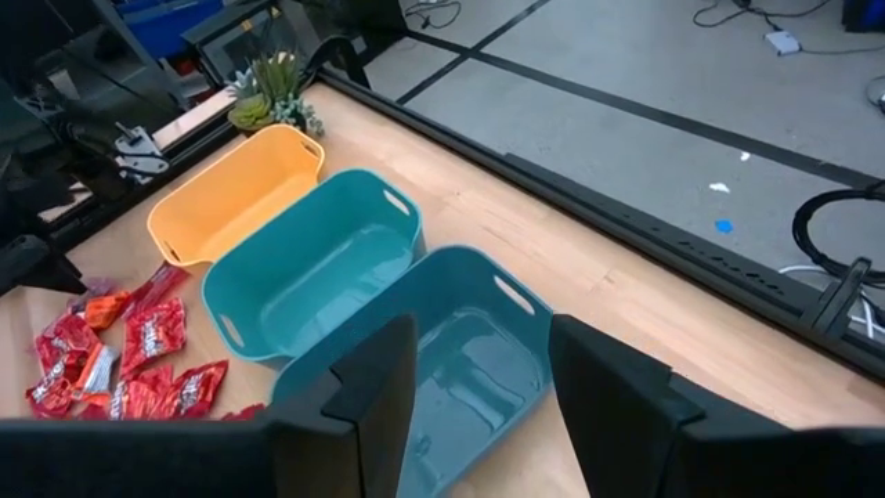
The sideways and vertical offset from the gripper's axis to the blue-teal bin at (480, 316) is 2.2 cm to the right and 14.5 cm down.
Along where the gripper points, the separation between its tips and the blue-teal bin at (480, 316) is 27.1 cm.
